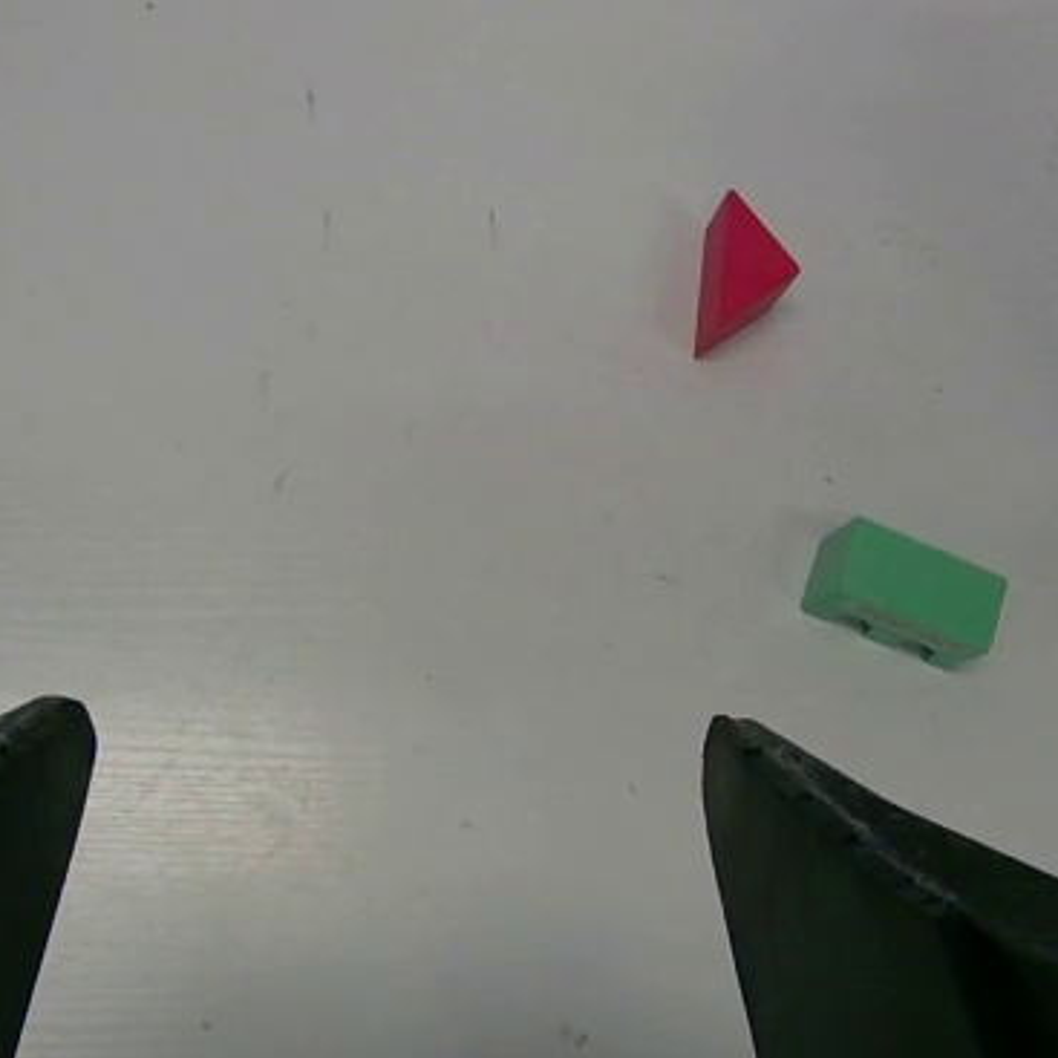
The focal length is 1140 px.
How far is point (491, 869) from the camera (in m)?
0.376
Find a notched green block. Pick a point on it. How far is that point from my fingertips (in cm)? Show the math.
Where the fingertips would meet: pixel (389, 734), depth ≈ 14.9 cm
Notched green block: pixel (906, 595), depth ≈ 38.7 cm
Forward = object depth - fingertip depth = 38.7 - 14.9 = 23.8 cm
Right of the fingertips ≈ 16.8 cm
Down from the fingertips ≈ -2.1 cm
Distance = √(forward² + right² + down²) = √(23.8² + 16.8² + (-2.1)²) = 29.2 cm
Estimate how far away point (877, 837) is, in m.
0.099
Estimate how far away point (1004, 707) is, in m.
0.414
